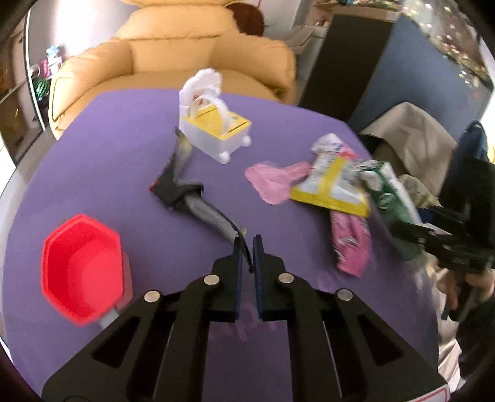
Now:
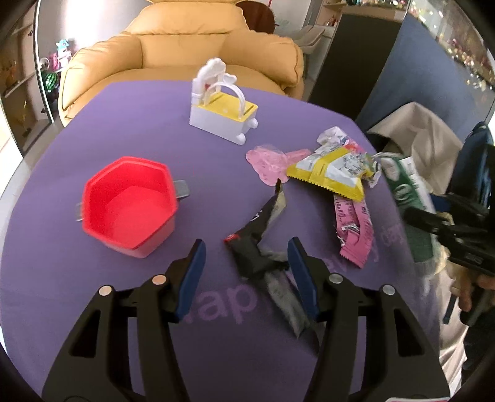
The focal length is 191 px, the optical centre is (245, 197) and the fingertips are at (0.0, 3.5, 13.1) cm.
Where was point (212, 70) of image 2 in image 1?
[199, 82]
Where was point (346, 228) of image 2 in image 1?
[343, 242]
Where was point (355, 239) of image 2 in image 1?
[352, 252]
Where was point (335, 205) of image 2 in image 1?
[332, 218]
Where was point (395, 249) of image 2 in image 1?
[393, 256]
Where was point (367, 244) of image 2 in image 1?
[365, 255]
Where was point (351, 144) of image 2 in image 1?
[346, 152]
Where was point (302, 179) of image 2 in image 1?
[307, 202]
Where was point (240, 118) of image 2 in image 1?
[223, 135]
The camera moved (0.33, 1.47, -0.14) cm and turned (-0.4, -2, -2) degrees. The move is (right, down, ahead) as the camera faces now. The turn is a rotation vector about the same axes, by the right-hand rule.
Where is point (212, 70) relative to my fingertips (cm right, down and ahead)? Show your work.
Match in image 1: (199, 82)
Lens distortion: too large to triangulate
Depth by eye ≈ 16.4 cm
Right of the camera ≈ -3.5 cm
Down from the camera ≈ -13.2 cm
Offset = (right, down, depth) - fingertips = (-3.5, -13.2, 16.4) - (0.0, 3.5, 13.1) = (-3.5, -16.7, 3.3) cm
Would the fingertips close on that exact spot? no
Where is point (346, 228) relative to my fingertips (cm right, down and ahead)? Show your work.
Match in image 1: (343, 242)
Lens distortion: too large to triangulate
Depth by eye ≈ 13.5 cm
Right of the camera ≈ 8.0 cm
Down from the camera ≈ 2.5 cm
Offset = (right, down, depth) - fingertips = (8.0, 2.5, 13.5) - (0.0, 3.5, 13.1) = (8.0, -1.0, 0.4) cm
Would the fingertips close on that exact spot? no
